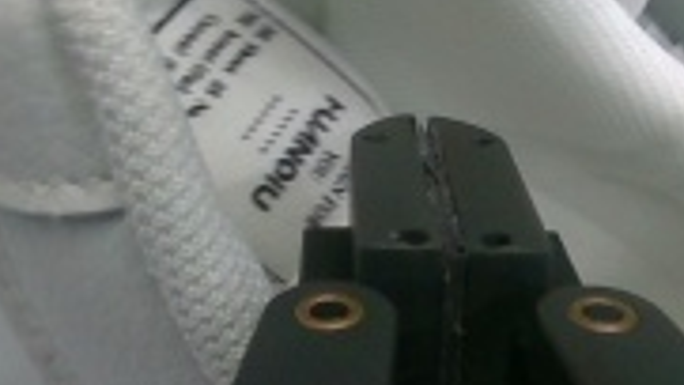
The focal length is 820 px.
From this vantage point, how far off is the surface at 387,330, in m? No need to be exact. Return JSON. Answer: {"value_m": 0.07}
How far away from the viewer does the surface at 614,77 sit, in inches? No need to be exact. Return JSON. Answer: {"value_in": 5}
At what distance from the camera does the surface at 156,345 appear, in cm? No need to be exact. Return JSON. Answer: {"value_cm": 11}
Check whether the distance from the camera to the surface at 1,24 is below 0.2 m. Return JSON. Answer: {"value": true}
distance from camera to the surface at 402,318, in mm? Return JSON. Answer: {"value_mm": 86}
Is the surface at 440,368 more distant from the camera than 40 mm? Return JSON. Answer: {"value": true}
